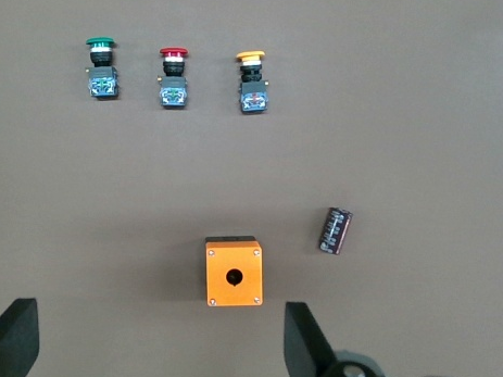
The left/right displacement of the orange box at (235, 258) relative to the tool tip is seven centimetres to the right.
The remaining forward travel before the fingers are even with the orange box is thirty-seven centimetres.
